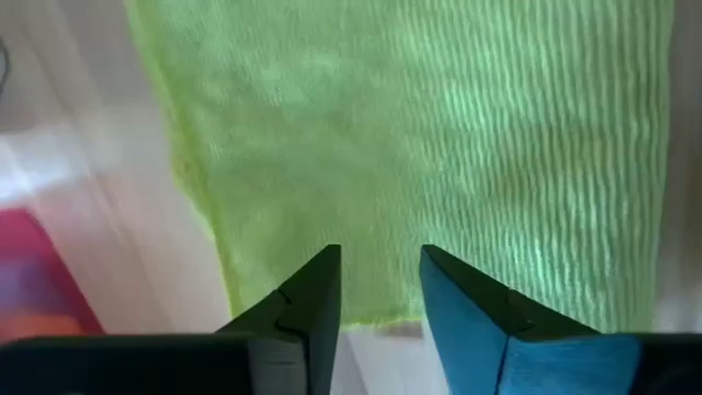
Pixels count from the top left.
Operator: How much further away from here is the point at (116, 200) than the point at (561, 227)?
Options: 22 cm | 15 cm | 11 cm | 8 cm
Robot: 8 cm
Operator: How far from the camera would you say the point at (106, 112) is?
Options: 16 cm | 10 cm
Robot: 16 cm
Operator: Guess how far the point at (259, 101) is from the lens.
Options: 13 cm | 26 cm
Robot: 13 cm
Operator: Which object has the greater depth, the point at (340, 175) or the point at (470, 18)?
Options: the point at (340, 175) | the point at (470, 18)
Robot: the point at (340, 175)
